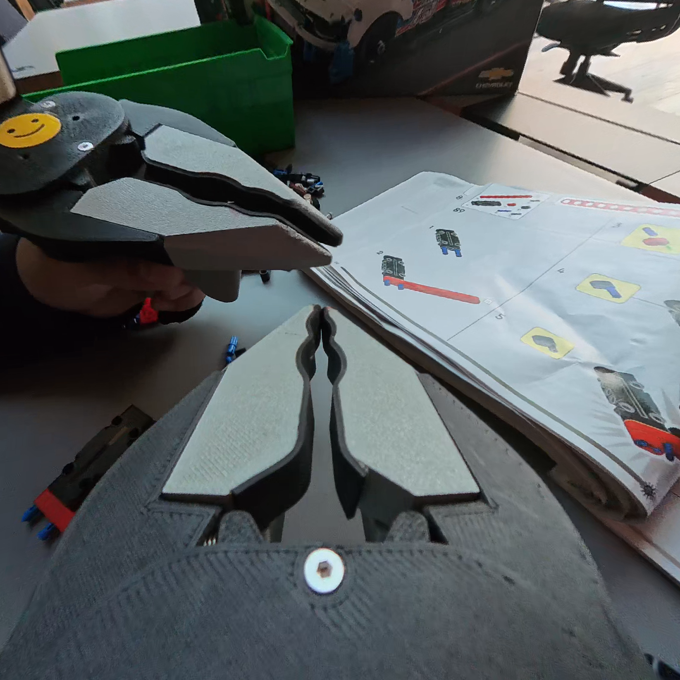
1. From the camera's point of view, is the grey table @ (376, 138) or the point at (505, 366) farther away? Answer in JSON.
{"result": "grey table @ (376, 138)"}
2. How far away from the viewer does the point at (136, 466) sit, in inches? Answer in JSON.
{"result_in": 2.6}
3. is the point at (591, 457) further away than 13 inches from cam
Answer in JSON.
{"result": false}
